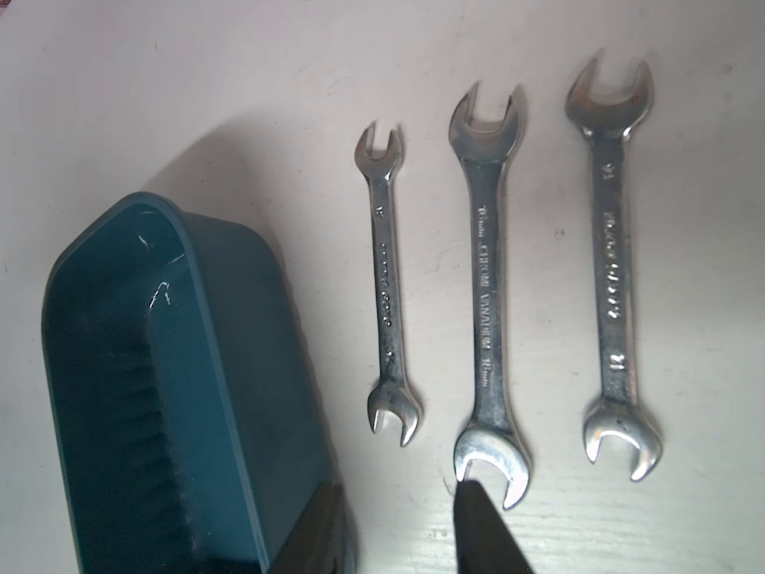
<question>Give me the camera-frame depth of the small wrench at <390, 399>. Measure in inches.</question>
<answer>7.9</answer>
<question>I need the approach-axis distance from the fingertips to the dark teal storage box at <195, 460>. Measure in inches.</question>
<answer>4.8</answer>
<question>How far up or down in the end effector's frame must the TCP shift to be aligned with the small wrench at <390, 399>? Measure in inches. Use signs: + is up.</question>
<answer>-2.1</answer>
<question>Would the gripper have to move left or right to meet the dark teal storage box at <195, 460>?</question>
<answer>left</answer>
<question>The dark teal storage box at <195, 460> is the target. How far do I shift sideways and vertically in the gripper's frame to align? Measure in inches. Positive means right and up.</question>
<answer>-5.3, -5.3</answer>
